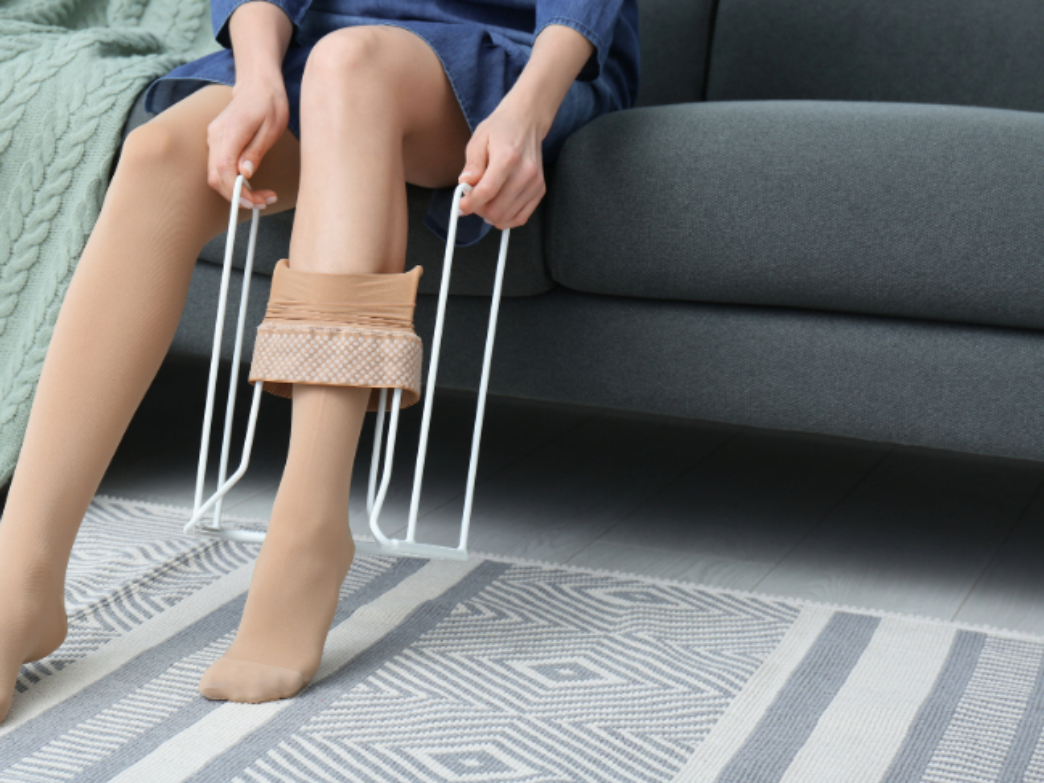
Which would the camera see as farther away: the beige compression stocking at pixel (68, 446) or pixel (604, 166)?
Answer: pixel (604, 166)
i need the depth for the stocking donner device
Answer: 5.4 feet
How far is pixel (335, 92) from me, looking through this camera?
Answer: 5.3 feet
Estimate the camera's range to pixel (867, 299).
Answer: 6.0 feet
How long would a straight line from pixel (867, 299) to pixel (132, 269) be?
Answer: 2.4 feet
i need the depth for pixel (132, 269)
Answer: 5.3 feet
